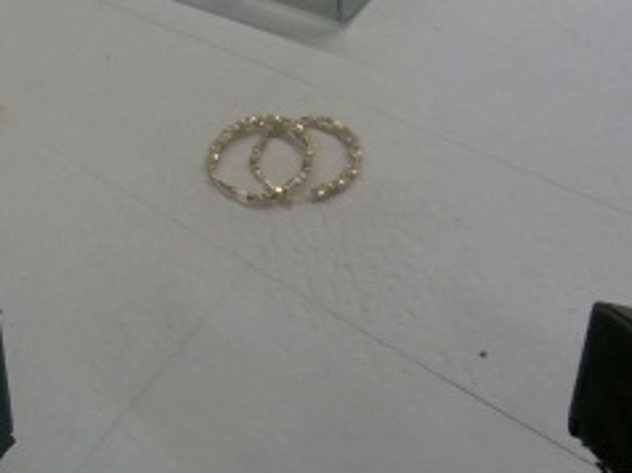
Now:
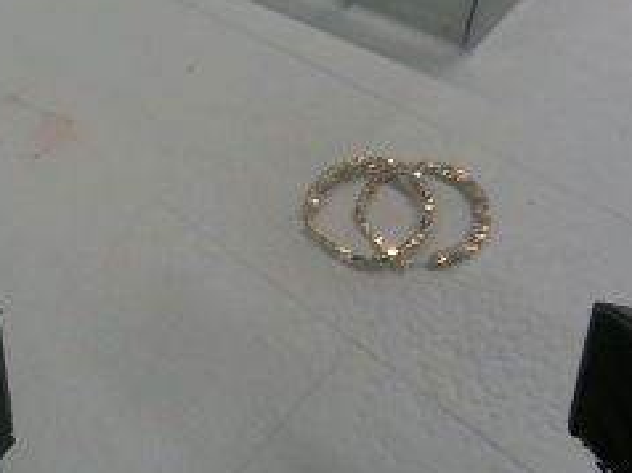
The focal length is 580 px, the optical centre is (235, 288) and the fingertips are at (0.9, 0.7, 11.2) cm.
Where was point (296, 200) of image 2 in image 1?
[200, 157]
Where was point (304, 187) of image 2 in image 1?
[206, 145]
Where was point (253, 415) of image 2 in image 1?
[168, 330]
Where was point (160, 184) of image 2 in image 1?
[83, 154]
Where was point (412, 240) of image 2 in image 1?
[296, 179]
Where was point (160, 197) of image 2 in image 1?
[84, 165]
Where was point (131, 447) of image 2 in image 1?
[65, 366]
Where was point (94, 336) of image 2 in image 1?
[29, 282]
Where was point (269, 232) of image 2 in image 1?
[178, 184]
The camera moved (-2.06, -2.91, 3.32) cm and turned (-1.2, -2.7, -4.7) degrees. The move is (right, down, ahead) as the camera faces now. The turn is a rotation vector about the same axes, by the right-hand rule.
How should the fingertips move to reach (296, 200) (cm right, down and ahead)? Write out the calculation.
Match in image 1: (200, 157)
Lens distortion: small
With the camera's turn undone = (200, 157) rotated by (1.2, 2.7, 4.7) degrees = (239, 143)
Parallax in x = 239 − 296 = -57 px
Pixels from centre = 239 − 235 = 4 px
Depth = (focal length × move right − pixels from centre × move ahead) ÷ parallax = (580 × (-2.06) − 4 × 3.32) ÷ (-57) = (-1194.8 − 13.28) ÷ (-57) = -1208.08 ÷ (-57) = 21.2 cm
Right of the camera = (x − centre x) × depth ÷ focal length = (296 − 235) × 21.2 ÷ 580 = 2.2 cm
Down from the camera = (y − centre y) × depth ÷ focal length = (200 − 288) × 21.2 ÷ 580 = -3.2 cm
Offset = (right, down, depth) − fingertips = (2.2, -3.2, 21.2) − (0.9, 0.7, 11.2) = (1.3, -3.9, 10.0) cm
Would closing now pinch that exact spot? no
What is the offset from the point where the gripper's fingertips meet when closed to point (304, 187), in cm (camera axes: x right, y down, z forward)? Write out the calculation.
Match in image 1: (206, 145)
Lens distortion: small
With the camera's turn undone = (206, 145) rotated by (1.2, 2.7, 4.7) degrees = (246, 131)
Parallax in x = 246 − 304 = -58 px
Pixels from centre = 246 − 235 = 11 px
Depth = (focal length × move right − pixels from centre × move ahead) ÷ parallax = (580 × (-2.06) − 11 × 3.32) ÷ (-58) = (-1194.8 − 36.52) ÷ (-58) = -1231.32 ÷ (-58) = 21.2 cm
Right of the camera = (x − centre x) × depth ÷ focal length = (304 − 235) × 21.2 ÷ 580 = 2.5 cm
Down from the camera = (y − centre y) × depth ÷ focal length = (187 − 288) × 21.2 ÷ 580 = -3.7 cm
Offset = (right, down, depth) − fingertips = (2.5, -3.7, 21.2) − (0.9, 0.7, 11.2) = (1.6, -4.4, 10.0) cm
Would closing now pinch that exact spot? no
